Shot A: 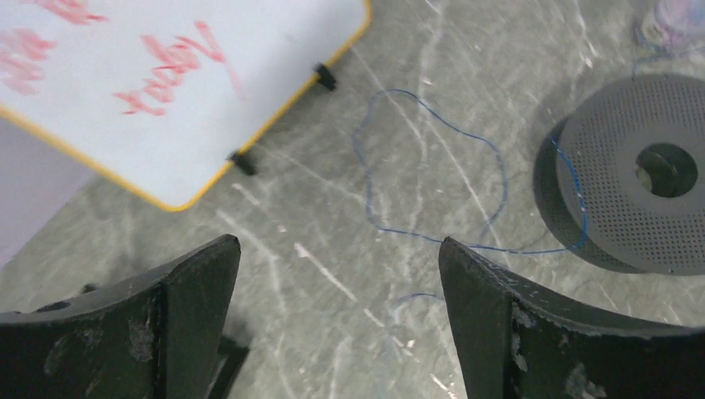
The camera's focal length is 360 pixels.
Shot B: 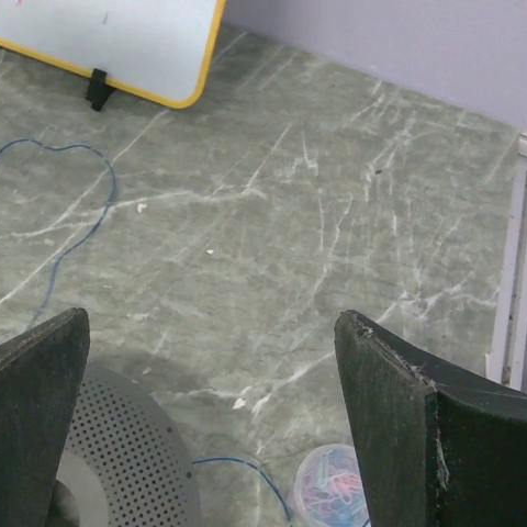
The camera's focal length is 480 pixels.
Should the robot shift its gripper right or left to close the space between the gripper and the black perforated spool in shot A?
right

